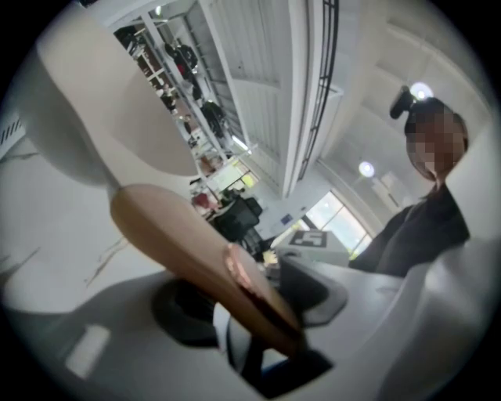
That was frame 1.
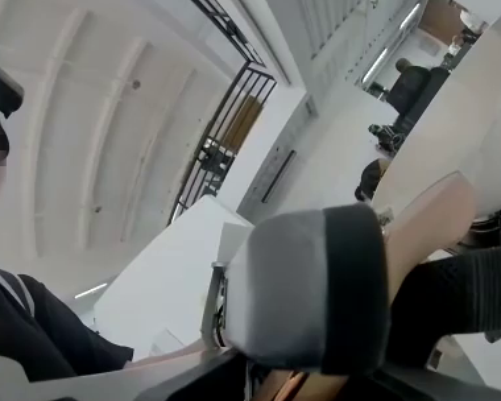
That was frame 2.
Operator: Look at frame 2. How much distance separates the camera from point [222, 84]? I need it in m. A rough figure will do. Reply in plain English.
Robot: 5.6 m or so.
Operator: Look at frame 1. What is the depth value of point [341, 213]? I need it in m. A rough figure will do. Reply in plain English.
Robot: The camera is 4.4 m from point [341, 213].
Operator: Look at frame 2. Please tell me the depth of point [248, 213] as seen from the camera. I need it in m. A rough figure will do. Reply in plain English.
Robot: 4.3 m, roughly.
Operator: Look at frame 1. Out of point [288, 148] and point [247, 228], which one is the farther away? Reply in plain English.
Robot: Looks like point [288, 148].
